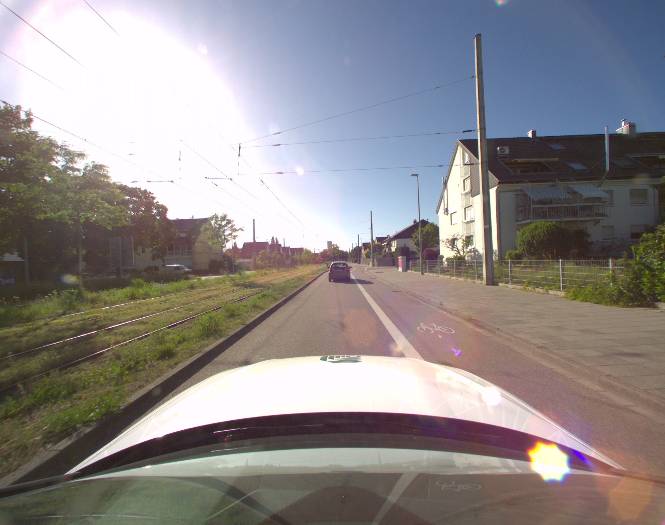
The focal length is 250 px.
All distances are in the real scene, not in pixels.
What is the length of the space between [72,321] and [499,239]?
24.2m

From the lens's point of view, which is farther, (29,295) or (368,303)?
(29,295)

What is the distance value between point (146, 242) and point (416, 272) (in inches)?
1250

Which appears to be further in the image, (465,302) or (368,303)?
(368,303)

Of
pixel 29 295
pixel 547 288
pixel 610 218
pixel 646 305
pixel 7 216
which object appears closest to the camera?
pixel 646 305

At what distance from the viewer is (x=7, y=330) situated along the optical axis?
21.7 ft

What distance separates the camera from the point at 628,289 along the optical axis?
6527 millimetres

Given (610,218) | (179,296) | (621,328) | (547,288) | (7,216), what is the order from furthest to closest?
(610,218), (7,216), (179,296), (547,288), (621,328)

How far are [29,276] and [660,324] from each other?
3951 cm

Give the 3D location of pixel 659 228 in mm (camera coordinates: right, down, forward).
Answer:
(7814, -780, 6023)

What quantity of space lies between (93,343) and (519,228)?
24.7 m

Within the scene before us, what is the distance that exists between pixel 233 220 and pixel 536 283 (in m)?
22.9

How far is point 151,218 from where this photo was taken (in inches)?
1281

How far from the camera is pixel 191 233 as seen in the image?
50.9 metres

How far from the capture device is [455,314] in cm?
689

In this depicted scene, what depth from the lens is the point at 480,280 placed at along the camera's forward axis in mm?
13042

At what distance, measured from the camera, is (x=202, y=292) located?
44.9ft

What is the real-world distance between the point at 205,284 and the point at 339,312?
14.5 metres

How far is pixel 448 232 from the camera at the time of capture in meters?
28.5

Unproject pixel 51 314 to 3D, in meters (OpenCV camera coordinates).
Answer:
(-9.42, 1.76, 8.19)

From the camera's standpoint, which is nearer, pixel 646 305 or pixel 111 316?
pixel 646 305

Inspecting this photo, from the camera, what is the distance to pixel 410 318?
6718 mm

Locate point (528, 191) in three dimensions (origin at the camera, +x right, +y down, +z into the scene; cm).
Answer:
(1454, -518, 1886)
